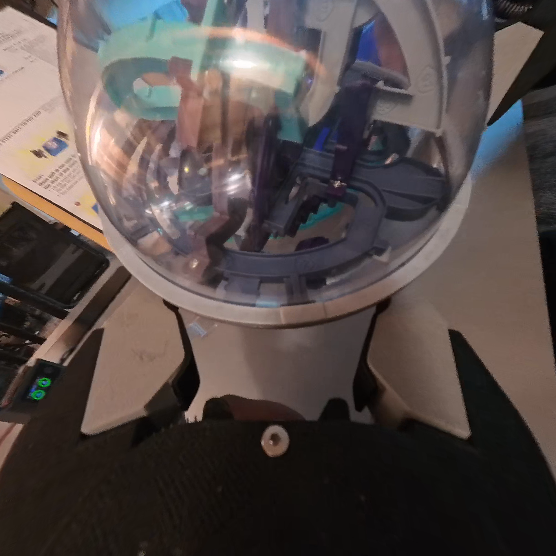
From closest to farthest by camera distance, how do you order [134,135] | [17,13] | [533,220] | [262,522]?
1. [262,522]
2. [134,135]
3. [533,220]
4. [17,13]

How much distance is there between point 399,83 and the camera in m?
0.060

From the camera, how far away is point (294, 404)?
0.176 m

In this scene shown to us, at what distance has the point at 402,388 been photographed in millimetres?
64

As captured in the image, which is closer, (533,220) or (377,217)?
(377,217)

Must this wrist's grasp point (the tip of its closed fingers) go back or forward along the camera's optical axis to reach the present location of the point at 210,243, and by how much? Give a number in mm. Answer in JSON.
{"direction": "back", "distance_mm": 79}

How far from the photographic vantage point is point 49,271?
1.699m

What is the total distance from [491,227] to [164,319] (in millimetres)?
234

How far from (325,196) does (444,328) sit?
2.49 inches

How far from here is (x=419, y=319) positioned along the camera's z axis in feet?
0.283

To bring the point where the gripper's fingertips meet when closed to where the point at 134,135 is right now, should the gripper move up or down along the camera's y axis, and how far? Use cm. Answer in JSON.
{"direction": "up", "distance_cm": 2.5}

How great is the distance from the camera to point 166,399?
6.4cm

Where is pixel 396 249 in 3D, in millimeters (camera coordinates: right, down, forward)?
(39, -10, 77)

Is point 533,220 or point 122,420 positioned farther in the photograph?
point 533,220

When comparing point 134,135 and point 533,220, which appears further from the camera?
point 533,220

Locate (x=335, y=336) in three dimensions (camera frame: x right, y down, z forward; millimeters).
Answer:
(47, 48, 191)

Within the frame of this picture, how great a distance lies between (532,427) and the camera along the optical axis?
11.4cm

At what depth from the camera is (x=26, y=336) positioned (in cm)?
188.7

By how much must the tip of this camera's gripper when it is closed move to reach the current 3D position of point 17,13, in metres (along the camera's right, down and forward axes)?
(-0.457, -0.450, 0.258)

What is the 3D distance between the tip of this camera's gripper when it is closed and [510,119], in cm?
28.2

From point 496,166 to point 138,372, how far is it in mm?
302

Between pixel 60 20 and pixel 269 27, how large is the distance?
0.061 metres

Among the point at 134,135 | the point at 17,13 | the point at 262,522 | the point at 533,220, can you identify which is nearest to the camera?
the point at 262,522

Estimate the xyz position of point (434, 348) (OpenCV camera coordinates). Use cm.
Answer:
(5.0, 2.3, 7.5)

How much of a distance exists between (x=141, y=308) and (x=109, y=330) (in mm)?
13

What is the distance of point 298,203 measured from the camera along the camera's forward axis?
6.8cm

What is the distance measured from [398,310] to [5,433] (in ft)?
1.965
